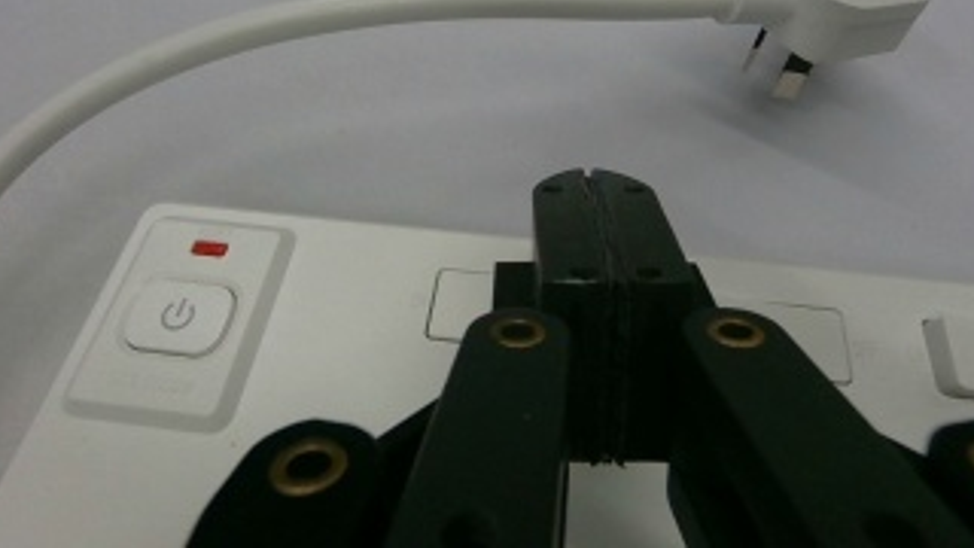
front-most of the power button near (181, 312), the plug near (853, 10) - The power button.
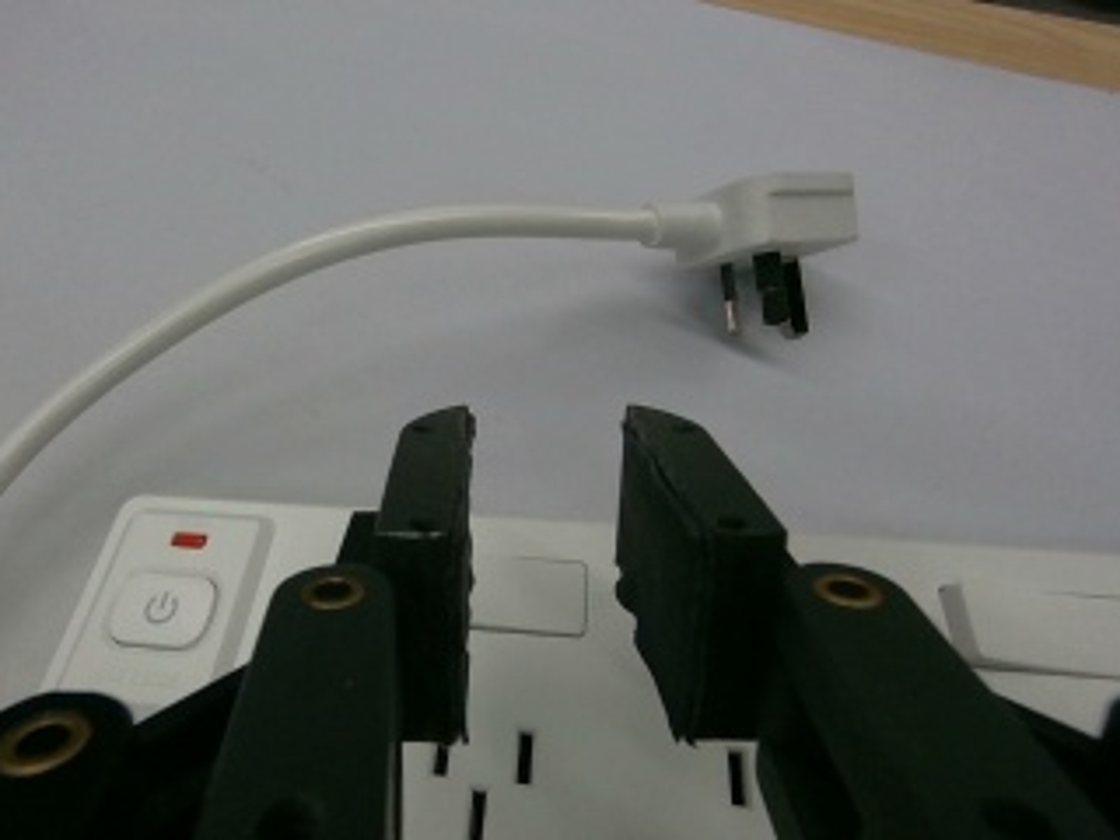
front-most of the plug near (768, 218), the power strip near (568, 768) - The power strip.
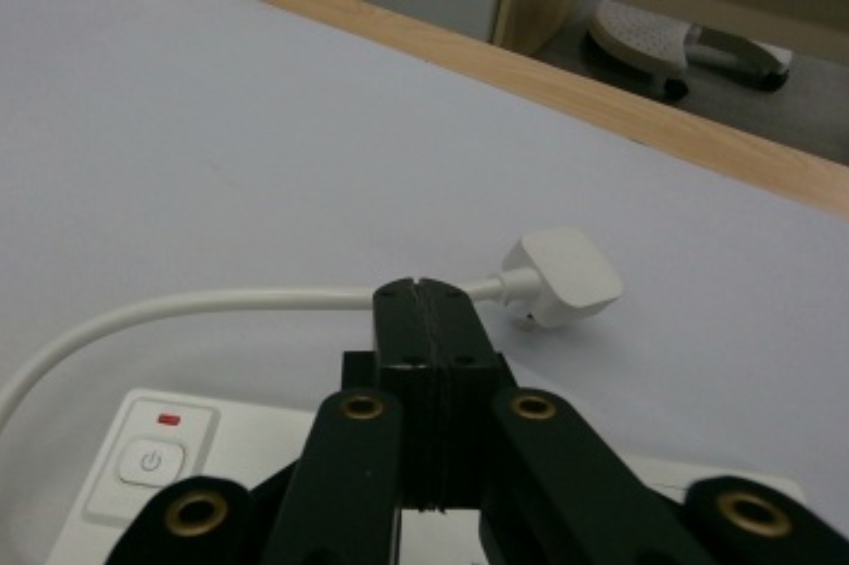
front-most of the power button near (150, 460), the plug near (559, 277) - The power button.
